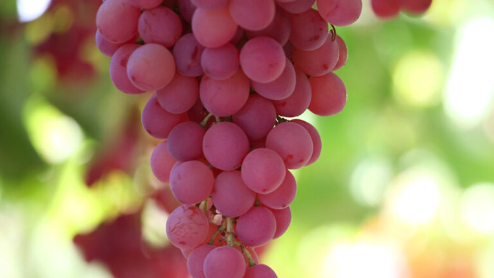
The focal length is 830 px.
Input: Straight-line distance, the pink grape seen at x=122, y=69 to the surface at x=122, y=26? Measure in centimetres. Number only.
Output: 1.7
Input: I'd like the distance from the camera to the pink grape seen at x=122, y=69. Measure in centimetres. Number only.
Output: 33.0
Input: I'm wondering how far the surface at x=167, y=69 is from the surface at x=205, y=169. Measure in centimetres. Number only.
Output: 4.2
